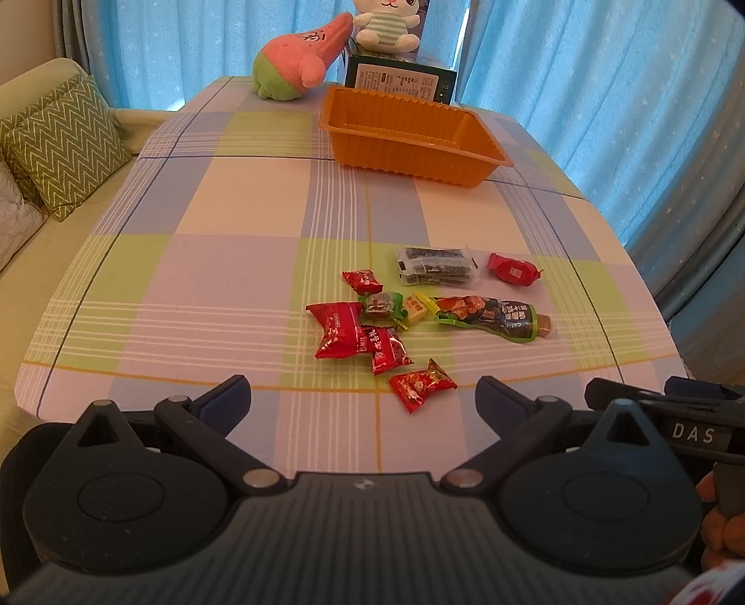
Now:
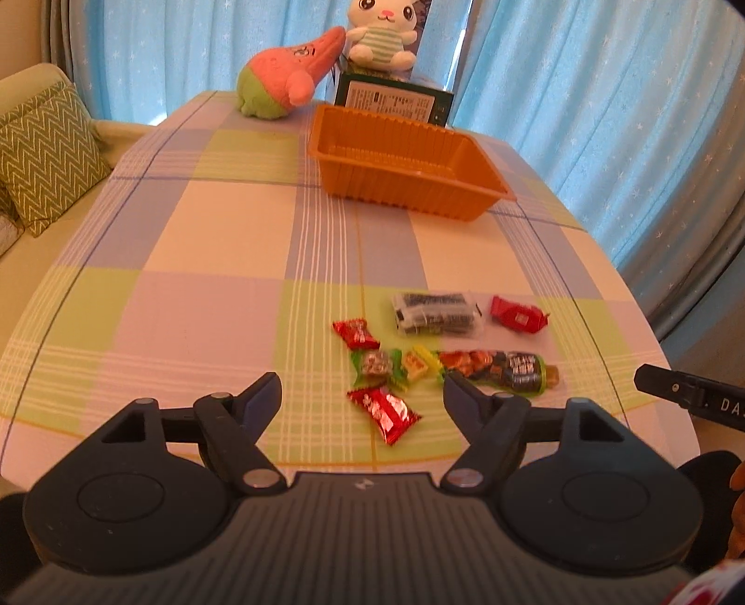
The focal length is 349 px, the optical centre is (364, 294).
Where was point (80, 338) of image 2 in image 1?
[117, 292]
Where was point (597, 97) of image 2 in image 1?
[600, 73]
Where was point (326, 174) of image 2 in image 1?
[336, 146]
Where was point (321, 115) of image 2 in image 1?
[332, 94]
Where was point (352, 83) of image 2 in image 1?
[360, 65]
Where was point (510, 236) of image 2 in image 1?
[510, 201]
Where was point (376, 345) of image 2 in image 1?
[379, 288]
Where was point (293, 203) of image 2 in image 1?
[308, 174]
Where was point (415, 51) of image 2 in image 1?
[419, 34]
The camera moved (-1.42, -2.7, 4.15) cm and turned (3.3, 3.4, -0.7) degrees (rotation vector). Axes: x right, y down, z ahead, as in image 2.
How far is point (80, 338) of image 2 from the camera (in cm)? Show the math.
Match in image 1: (117, 292)
Lens distortion: too large to triangulate
Depth by eye ~ 22.6 cm
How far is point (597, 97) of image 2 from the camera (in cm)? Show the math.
Match in image 1: (600, 73)
Lens distortion: too large to triangulate
Depth by eye ~ 66.1 cm
